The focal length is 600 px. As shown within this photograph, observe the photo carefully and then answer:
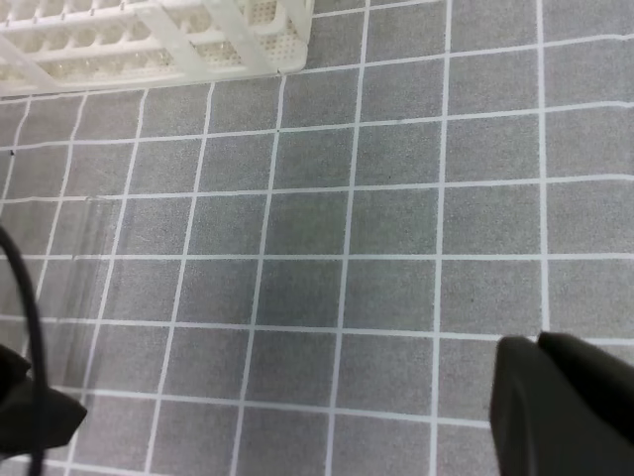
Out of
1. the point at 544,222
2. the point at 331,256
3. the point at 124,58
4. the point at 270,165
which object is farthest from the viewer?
the point at 124,58

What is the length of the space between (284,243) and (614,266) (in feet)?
0.530

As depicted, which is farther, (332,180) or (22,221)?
(22,221)

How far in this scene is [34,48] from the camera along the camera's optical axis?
1.254 feet

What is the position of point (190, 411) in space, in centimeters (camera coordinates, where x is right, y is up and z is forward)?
(-6.1, -8.2, 31.7)

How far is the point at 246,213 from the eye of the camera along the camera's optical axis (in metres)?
0.344

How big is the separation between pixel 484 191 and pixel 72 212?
25.0 cm

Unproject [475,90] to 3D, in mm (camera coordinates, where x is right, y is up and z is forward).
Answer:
(90, 88, 323)

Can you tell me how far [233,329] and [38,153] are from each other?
0.197m

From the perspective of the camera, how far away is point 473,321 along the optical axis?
28.6cm

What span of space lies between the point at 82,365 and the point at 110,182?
0.375ft

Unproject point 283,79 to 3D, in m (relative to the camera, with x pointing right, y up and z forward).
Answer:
(-0.013, 0.106, 0.365)

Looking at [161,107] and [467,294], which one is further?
[161,107]

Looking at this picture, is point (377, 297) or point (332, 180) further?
point (332, 180)

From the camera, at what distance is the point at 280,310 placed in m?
0.319

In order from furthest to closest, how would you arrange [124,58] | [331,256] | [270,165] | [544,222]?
1. [124,58]
2. [270,165]
3. [331,256]
4. [544,222]

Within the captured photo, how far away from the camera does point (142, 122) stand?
1.276 feet

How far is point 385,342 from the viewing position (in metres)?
0.296

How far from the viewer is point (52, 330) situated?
1.180ft

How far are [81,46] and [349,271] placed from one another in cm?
22.3

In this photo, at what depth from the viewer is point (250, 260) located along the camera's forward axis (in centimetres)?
33.4

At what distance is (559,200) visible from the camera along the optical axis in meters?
0.291

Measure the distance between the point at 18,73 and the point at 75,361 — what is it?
20.1 cm
